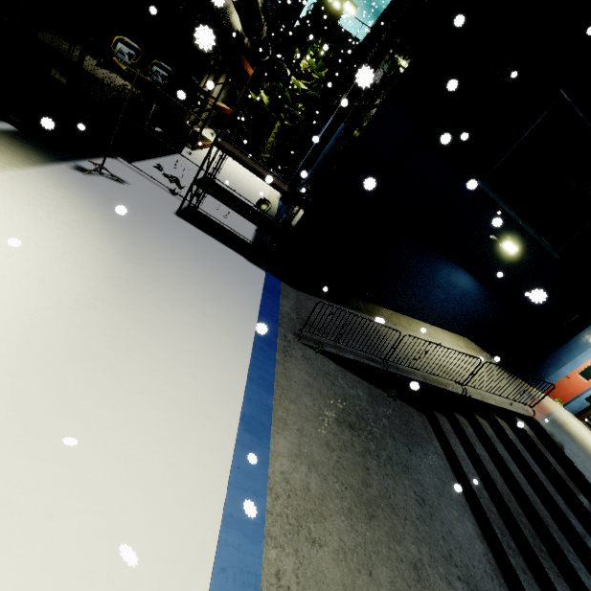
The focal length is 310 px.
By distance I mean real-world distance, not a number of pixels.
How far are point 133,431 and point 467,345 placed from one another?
10502mm

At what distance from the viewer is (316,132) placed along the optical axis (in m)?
25.1

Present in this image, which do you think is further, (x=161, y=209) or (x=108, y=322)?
(x=161, y=209)

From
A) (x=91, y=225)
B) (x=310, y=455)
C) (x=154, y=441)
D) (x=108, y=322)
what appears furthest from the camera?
(x=91, y=225)

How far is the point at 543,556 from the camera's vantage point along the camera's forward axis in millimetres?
5137

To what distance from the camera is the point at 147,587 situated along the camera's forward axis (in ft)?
7.85

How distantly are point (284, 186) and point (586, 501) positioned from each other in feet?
31.8

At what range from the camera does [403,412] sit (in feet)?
23.4

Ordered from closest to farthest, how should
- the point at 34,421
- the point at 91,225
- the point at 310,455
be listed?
the point at 34,421 < the point at 310,455 < the point at 91,225

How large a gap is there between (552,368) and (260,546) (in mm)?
12572

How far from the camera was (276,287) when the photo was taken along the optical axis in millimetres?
8146

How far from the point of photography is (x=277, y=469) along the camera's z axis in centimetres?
390

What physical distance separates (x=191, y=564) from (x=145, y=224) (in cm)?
598

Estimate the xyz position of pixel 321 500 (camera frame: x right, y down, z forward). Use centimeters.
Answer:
(34, 265, 394)

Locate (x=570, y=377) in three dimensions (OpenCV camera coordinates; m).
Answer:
(10.62, 3.19, 11.73)

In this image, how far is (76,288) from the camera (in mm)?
4194

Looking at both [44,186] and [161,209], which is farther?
[161,209]

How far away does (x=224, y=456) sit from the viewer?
3620mm

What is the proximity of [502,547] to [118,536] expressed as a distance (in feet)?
19.7

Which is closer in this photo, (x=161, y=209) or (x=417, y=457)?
(x=417, y=457)

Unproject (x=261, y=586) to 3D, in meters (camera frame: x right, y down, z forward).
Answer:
(-0.31, 2.71, 2.84)

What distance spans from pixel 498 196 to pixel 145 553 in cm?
1069

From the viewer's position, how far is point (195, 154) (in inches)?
555
